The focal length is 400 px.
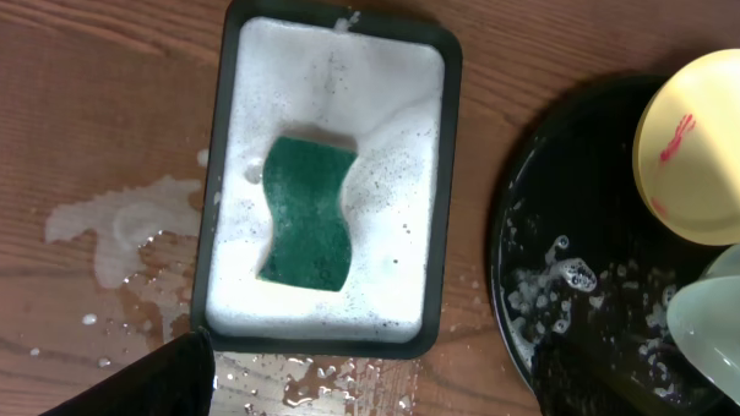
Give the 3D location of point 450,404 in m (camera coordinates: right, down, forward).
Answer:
(0.072, 0.176, 0.353)

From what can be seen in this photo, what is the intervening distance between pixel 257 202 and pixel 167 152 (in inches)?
3.34

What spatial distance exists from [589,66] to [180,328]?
446 mm

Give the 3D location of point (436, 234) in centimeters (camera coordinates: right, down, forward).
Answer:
(5.6, 2.2, 33.5)

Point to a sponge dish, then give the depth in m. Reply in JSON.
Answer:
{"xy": [218, 174], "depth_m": 0.313}

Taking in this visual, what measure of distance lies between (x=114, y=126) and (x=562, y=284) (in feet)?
1.347

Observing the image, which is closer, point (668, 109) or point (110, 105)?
point (110, 105)

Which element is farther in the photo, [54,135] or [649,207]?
[649,207]

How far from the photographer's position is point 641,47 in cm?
40.2

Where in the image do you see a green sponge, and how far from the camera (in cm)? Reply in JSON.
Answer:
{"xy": [306, 213], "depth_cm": 30.8}

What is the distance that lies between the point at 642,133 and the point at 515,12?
0.539ft

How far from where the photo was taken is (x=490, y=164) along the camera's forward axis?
1.210 feet

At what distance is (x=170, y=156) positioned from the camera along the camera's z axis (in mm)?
322

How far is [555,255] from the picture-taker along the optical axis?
14.51 inches

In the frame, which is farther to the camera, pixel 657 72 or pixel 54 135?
pixel 657 72

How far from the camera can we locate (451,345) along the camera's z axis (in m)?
0.355

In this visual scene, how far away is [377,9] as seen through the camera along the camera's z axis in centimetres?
35.6

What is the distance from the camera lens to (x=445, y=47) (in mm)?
343

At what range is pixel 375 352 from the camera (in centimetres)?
31.4
